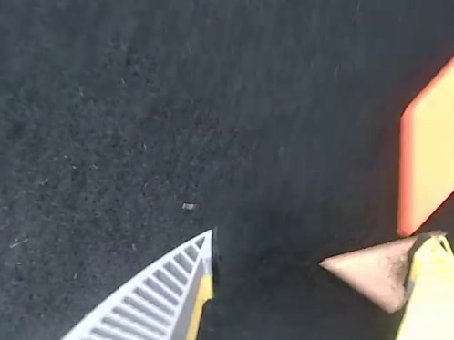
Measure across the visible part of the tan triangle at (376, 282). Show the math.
True size ≈ 2.4 cm
Edge pixels: (368, 248), (383, 309)
Size in the image = √((383 − 368)² + (309 − 248)²) = 63 px
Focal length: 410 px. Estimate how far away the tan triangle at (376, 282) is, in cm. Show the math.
Depth = focal length × true size / size in the image = 410 × 2.4 / 63 = 15.6 cm
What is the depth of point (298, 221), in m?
0.160
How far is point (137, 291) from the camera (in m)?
0.100
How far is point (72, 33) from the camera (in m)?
0.150
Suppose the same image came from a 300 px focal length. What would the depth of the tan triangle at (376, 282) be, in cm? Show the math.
Depth = focal length × true size / size in the image = 300 × 2.4 / 63 = 11.4 cm
